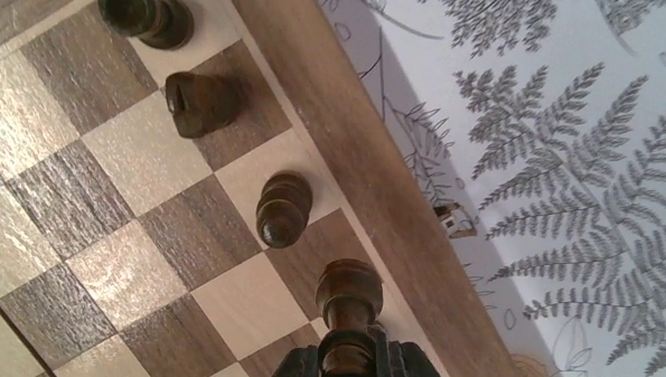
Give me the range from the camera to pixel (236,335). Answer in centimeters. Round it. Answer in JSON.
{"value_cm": 17}

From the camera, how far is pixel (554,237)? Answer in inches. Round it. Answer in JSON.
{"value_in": 7}

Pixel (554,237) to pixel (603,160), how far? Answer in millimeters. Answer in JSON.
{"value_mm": 35}

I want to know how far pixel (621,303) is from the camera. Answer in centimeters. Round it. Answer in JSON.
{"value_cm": 19}

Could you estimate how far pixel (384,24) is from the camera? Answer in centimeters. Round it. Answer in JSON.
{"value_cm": 17}

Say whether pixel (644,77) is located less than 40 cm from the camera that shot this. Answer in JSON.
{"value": true}

